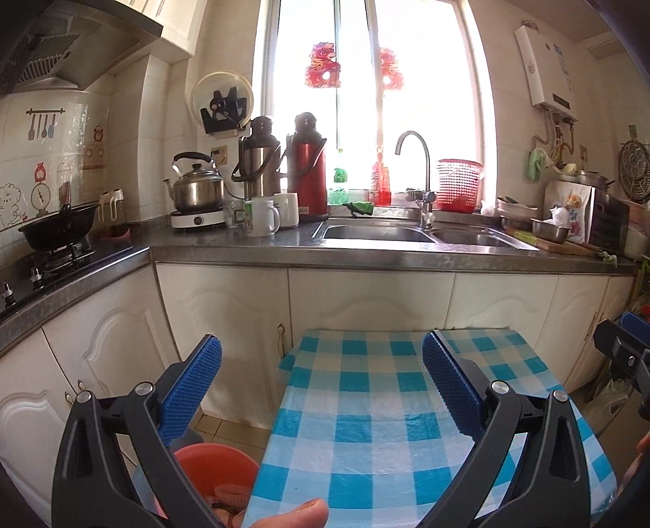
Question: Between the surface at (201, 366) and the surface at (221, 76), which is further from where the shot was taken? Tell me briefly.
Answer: The farther one is the surface at (221, 76).

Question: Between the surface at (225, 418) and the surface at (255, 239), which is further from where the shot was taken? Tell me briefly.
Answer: The farther one is the surface at (225, 418).

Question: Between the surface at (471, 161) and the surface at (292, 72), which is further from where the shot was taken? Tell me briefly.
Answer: The farther one is the surface at (292, 72).

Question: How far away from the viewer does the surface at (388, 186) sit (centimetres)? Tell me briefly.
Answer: 105 cm or so.

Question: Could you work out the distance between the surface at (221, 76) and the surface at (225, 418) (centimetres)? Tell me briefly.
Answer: Straight line: 143 cm.

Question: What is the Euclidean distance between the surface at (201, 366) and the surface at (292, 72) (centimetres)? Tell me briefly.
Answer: Roughly 137 cm in a straight line.

